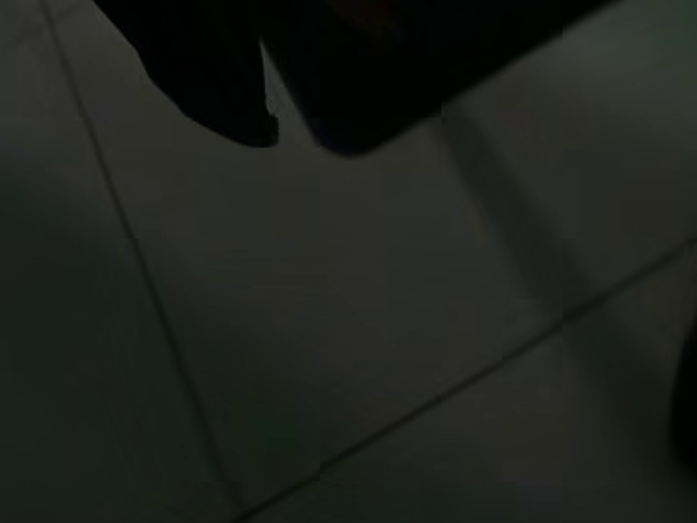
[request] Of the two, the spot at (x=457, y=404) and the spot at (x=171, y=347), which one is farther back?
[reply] Looks like the spot at (x=171, y=347).
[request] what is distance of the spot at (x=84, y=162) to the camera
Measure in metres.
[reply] 0.779 metres from the camera.
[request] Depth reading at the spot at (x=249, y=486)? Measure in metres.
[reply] The camera is 0.578 metres from the spot at (x=249, y=486).
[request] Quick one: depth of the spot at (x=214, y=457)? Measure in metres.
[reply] That's 0.596 metres.
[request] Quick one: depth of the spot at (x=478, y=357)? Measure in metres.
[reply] Roughly 0.554 metres.
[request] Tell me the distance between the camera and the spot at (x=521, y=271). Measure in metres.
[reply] Its depth is about 0.566 metres.
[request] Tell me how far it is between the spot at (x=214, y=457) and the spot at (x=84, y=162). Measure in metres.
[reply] Approximately 0.348 metres.
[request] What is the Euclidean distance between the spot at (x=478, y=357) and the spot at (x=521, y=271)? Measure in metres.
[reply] I get 0.073 metres.
